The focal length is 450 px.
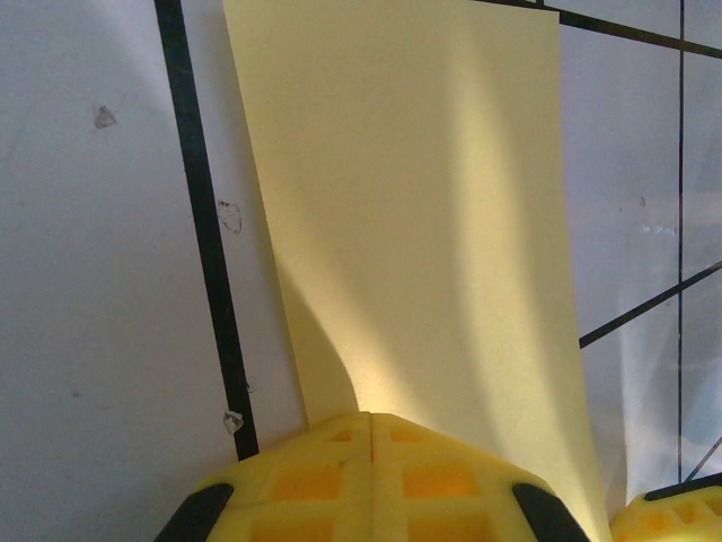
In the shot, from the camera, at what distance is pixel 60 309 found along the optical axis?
0.202ft

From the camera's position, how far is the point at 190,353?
7.2 centimetres

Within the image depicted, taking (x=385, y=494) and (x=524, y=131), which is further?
(x=524, y=131)

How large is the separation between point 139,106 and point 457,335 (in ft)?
0.271

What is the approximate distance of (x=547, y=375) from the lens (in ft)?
0.445

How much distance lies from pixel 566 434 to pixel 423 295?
83 millimetres

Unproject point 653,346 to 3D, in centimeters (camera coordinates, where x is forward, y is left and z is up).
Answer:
(18.2, -12.2, -3.0)

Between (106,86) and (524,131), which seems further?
(524,131)

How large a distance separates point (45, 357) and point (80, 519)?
0.082 feet

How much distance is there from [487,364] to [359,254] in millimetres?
52

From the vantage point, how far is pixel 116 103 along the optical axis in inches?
2.51

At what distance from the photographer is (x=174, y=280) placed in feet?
0.230

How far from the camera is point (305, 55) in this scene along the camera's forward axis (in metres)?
0.081

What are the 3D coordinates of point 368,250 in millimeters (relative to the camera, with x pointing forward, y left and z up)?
(92, -2, 5)

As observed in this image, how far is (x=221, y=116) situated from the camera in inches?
2.86

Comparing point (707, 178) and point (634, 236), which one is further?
point (707, 178)

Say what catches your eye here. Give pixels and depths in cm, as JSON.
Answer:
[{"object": "paper", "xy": [417, 216], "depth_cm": 10.0}]

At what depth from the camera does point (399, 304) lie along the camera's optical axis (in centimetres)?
9.8
